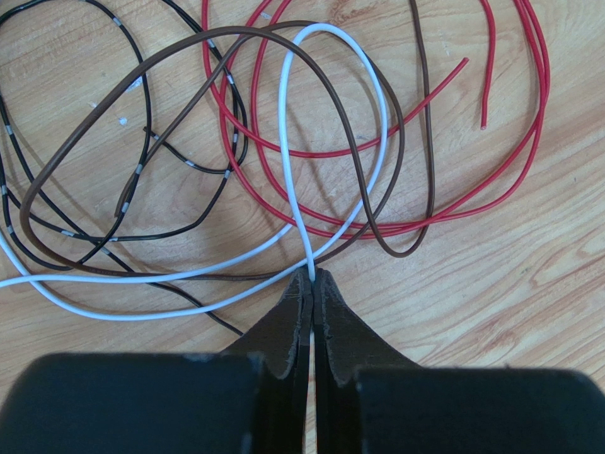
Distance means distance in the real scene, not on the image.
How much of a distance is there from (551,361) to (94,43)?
216mm

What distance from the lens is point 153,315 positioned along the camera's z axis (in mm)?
146

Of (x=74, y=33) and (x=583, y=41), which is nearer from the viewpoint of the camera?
(x=74, y=33)

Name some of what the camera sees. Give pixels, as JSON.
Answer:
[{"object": "brown cable", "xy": [89, 120]}, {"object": "white cable", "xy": [283, 123]}, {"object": "red cable", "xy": [512, 161]}]

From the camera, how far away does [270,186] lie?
0.147 m

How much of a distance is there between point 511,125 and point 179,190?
0.127 metres

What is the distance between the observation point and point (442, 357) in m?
0.166

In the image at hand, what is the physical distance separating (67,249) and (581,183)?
198 millimetres

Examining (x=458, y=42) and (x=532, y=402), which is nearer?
(x=532, y=402)

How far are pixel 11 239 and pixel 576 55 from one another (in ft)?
0.713

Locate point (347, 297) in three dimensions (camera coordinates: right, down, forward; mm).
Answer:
(17, 27, 157)

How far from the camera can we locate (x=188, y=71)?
0.454 ft

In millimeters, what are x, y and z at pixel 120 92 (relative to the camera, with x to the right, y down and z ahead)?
(-58, -43, 133)

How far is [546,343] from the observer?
6.76 inches

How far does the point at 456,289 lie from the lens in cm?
16.3

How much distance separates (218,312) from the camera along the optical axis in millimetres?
151

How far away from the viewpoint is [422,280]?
0.160 meters

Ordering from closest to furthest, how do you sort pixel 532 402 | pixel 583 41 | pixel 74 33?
pixel 532 402 < pixel 74 33 < pixel 583 41
